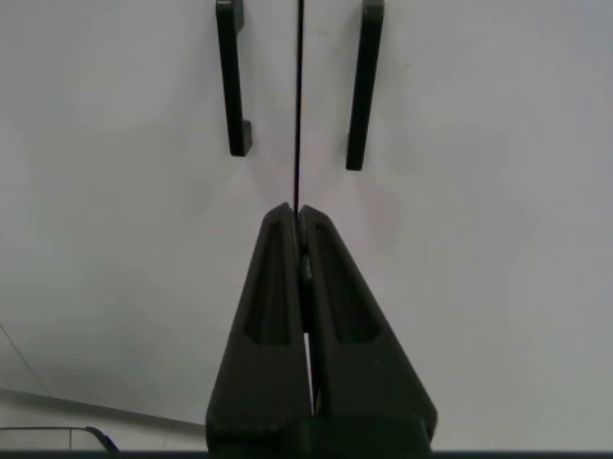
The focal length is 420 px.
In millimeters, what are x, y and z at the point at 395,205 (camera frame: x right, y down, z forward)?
(67, -18, 327)

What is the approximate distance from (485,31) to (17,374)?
0.736 metres

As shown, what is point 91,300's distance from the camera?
0.447 m

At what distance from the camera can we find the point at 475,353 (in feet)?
1.427

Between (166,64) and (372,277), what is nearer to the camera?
(166,64)

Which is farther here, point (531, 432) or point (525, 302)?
point (531, 432)

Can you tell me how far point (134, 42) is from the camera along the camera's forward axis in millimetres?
256

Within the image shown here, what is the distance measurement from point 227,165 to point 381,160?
0.371ft

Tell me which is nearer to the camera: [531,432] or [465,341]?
[465,341]

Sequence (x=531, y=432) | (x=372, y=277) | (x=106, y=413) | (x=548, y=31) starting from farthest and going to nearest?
(x=106, y=413), (x=531, y=432), (x=372, y=277), (x=548, y=31)

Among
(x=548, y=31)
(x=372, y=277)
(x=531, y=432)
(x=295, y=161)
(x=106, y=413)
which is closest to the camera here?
(x=548, y=31)

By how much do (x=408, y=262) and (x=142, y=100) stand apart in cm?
24.8

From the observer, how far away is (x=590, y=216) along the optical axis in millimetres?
318

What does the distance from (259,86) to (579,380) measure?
16.94 inches

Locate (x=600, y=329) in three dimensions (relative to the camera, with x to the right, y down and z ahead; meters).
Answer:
(0.262, 0.090, 0.394)

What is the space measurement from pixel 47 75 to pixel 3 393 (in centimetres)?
66.8

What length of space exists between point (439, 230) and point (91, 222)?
306 millimetres

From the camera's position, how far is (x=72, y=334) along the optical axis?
0.500 m

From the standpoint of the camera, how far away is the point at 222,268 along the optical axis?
1.274 feet

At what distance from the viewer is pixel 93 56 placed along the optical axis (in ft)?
0.865

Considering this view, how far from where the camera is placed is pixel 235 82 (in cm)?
24.7

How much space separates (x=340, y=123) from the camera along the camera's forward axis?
0.936 ft

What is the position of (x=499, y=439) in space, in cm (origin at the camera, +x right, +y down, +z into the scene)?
(24.1, 26.4, 54.1)
